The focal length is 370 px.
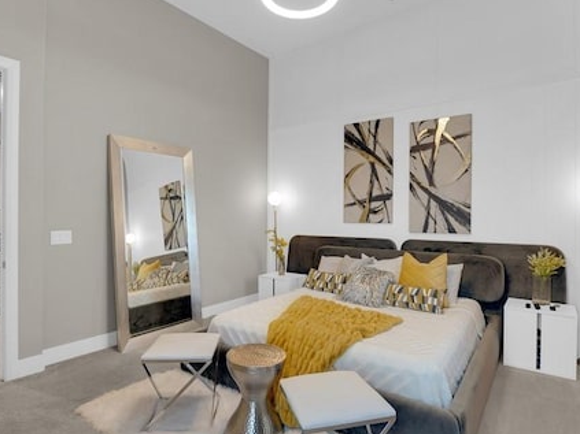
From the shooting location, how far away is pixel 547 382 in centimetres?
291

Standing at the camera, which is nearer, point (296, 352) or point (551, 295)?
point (296, 352)

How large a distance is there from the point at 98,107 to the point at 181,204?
1.32 meters

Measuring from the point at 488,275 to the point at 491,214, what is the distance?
65cm

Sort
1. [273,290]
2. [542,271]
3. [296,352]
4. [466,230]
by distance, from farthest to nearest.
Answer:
[273,290] > [466,230] > [542,271] > [296,352]

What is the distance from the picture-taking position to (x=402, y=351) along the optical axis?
2.22 metres

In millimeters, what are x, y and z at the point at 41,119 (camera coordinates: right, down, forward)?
(-2063, -807, 3109)

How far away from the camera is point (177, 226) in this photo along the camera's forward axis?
425 centimetres

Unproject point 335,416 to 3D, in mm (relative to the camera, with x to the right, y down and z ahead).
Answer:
(195, 866, 1609)

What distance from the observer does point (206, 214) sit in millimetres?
4670

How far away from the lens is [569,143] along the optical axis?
11.2 ft

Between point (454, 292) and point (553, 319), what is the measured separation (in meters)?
0.76

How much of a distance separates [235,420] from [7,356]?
2.03 m

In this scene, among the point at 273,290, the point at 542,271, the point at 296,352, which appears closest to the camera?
the point at 296,352

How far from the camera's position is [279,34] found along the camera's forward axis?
191 inches

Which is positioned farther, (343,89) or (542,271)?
(343,89)

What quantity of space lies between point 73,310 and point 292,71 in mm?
4021

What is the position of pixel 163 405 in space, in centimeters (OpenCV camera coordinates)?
(-84, 126, 248)

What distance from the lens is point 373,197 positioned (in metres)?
4.52

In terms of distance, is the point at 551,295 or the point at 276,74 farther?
the point at 276,74

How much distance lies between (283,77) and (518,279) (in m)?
3.94

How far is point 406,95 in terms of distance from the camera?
14.2 ft

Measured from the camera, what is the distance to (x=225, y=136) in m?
4.91
